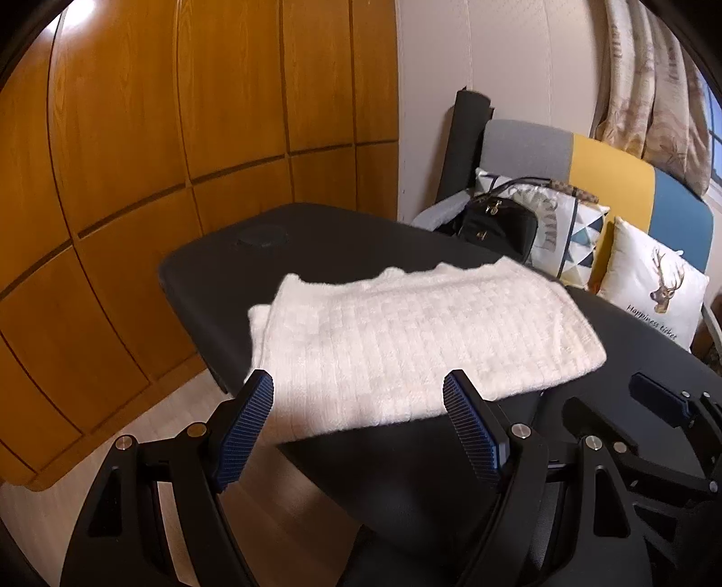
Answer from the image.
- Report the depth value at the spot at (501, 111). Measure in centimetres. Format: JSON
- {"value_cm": 95.3}
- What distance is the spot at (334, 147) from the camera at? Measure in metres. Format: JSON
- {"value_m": 1.019}
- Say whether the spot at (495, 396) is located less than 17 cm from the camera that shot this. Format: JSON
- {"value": false}
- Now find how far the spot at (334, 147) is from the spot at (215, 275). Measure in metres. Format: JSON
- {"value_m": 0.799}
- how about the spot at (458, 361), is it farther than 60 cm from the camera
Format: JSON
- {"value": false}
